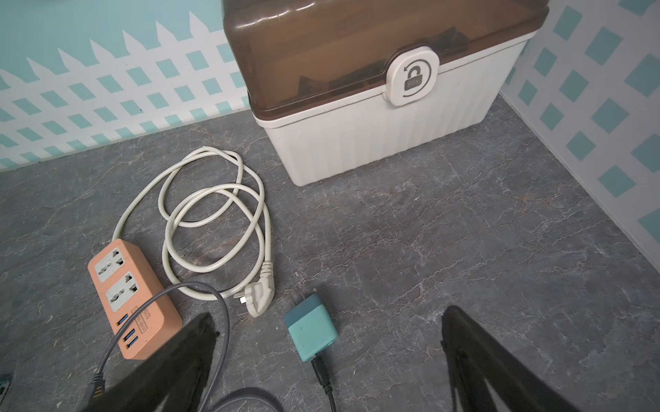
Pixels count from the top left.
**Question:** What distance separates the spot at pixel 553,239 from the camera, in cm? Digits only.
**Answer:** 26.4

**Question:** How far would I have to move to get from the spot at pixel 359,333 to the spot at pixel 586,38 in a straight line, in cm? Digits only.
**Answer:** 43.5

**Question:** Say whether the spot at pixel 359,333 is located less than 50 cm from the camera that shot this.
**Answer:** Yes

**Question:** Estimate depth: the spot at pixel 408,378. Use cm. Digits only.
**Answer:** 22.2

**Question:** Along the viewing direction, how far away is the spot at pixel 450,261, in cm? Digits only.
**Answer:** 27.0

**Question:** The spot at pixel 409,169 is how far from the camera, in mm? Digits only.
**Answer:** 344

